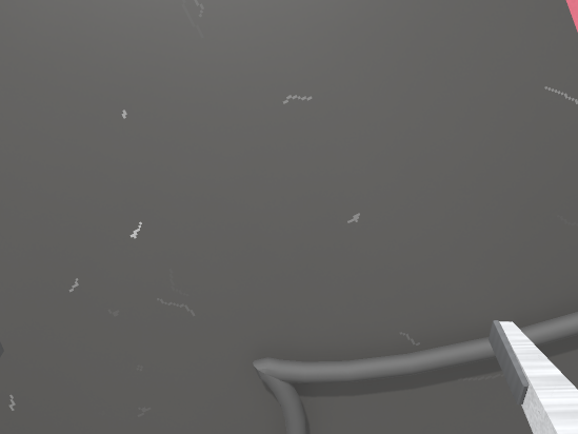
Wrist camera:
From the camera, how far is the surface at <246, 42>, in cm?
15.5cm
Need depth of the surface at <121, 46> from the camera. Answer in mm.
155mm
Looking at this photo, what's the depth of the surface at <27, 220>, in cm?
16.7cm
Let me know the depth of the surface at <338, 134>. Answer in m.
0.160m
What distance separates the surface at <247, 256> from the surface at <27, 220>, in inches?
2.7in
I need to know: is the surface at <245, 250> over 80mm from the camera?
yes
